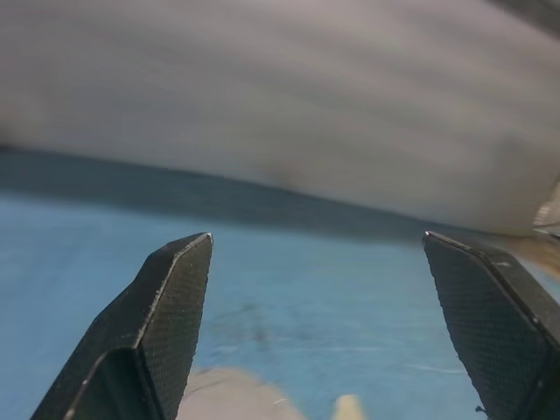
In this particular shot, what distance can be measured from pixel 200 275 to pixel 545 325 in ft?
0.257

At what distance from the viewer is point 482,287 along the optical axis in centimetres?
7.5

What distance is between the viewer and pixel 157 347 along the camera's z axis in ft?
0.215

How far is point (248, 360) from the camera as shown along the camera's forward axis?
258mm

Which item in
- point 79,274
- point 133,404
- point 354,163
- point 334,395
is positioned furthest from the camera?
point 354,163

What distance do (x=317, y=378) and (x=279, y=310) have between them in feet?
0.259

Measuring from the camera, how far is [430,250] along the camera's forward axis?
101 millimetres

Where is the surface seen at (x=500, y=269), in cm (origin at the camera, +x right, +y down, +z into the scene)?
(4.6, 1.2, 7.2)

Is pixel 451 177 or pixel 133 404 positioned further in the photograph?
pixel 451 177

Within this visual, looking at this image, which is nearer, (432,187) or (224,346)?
(224,346)

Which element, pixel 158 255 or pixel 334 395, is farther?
pixel 334 395

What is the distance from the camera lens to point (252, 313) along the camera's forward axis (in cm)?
31.0

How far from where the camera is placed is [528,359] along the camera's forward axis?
62 millimetres

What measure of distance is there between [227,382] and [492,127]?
2.696ft

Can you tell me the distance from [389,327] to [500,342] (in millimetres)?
298

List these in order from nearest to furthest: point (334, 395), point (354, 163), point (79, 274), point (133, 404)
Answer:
point (133, 404) → point (334, 395) → point (79, 274) → point (354, 163)

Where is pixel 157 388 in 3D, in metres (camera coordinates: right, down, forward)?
(-0.024, 0.034, 0.065)

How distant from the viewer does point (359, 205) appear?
76.8 cm

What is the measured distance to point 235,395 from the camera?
0.229 metres

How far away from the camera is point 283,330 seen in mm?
299

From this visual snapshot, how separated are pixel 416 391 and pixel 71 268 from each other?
1.015 feet

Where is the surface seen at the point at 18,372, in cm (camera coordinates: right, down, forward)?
(-15.7, 9.6, 20.1)

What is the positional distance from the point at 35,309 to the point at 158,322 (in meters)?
0.245
